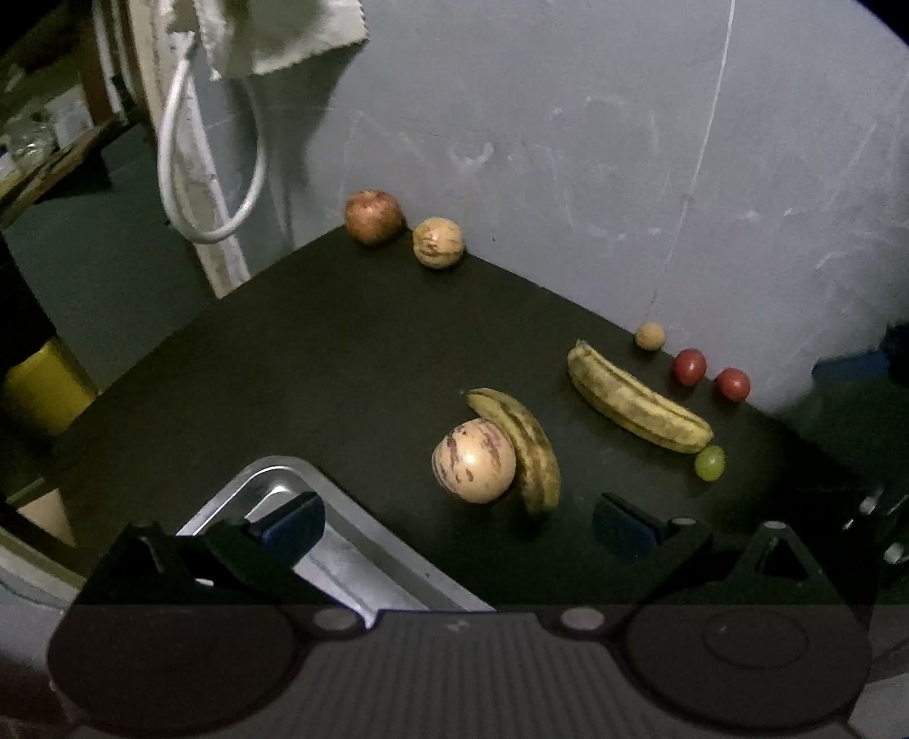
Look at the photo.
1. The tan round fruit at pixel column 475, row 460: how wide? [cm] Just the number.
4.7
